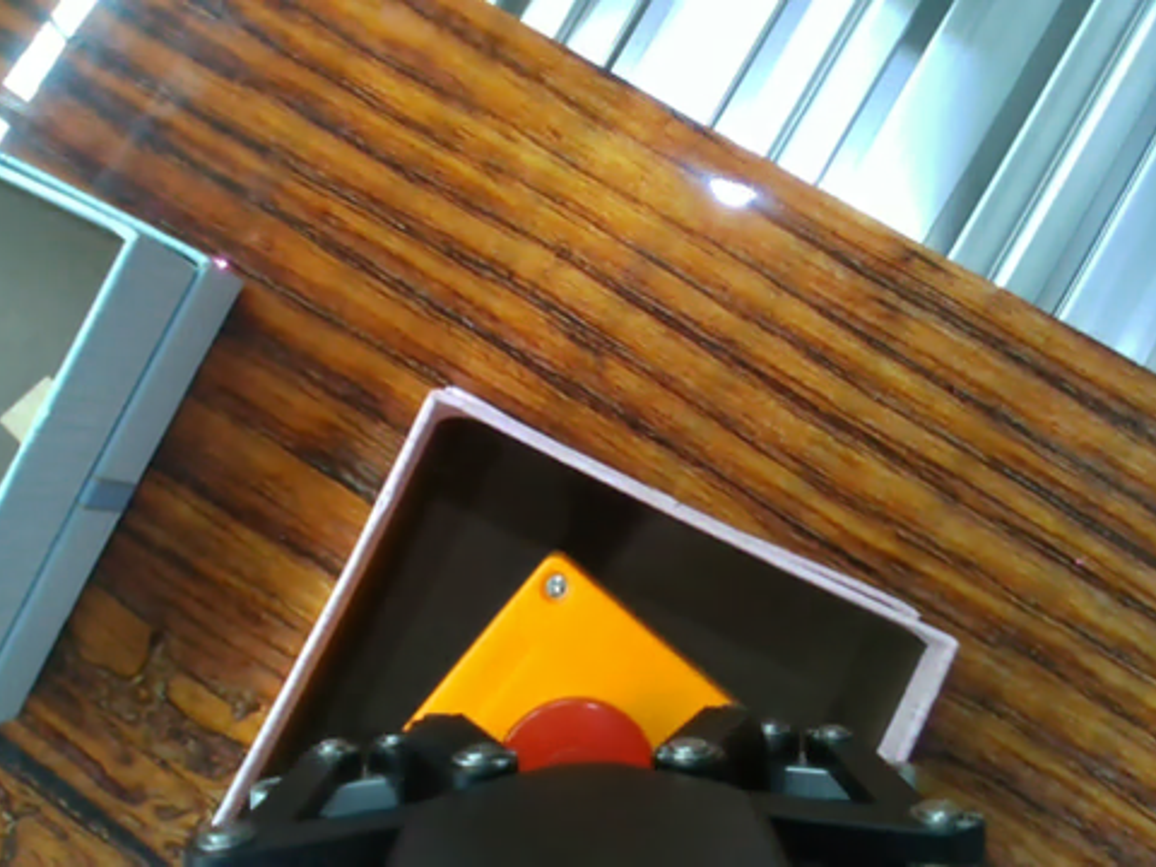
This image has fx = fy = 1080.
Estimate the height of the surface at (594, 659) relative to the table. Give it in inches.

approx. 2.8 in

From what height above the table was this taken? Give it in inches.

approx. 13.8 in

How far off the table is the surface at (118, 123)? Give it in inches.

approx. 0.0 in

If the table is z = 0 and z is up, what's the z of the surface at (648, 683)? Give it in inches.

approx. 2.8 in

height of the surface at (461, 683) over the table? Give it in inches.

approx. 2.8 in

